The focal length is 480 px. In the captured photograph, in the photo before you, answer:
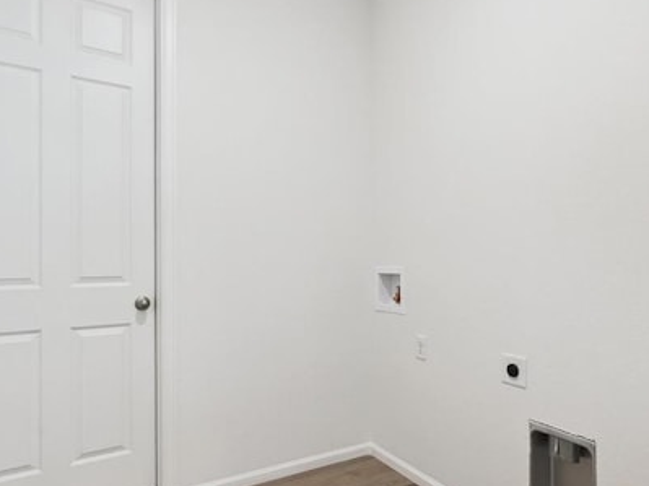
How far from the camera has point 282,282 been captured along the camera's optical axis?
246 cm

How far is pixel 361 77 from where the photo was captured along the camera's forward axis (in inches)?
106

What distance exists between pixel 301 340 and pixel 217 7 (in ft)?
5.48

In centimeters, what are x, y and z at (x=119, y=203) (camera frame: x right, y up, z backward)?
(-89, 17, -218)

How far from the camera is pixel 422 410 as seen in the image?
2300 mm

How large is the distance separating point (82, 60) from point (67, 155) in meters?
0.40

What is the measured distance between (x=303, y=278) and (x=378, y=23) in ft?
4.84

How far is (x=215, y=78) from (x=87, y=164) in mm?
686

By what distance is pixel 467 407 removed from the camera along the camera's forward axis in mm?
2032

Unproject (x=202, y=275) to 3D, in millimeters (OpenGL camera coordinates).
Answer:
(-554, -150, -2260)

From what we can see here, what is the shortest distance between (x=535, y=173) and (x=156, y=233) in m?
1.62

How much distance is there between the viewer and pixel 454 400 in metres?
2.10

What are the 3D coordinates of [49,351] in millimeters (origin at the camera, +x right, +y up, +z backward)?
(-1109, -443, -2038)

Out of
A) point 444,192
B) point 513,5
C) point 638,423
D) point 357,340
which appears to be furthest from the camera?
point 357,340

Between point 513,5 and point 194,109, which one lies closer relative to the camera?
point 513,5

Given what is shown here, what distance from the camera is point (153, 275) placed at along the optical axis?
7.35 ft

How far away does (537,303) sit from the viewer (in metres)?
1.72

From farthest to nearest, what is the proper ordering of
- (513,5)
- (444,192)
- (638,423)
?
(444,192)
(513,5)
(638,423)

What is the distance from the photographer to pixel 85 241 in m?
2.10

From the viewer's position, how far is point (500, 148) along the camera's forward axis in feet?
6.17

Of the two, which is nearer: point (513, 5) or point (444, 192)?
point (513, 5)

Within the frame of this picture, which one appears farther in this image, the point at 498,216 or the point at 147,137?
the point at 147,137

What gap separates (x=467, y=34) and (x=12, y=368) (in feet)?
7.56
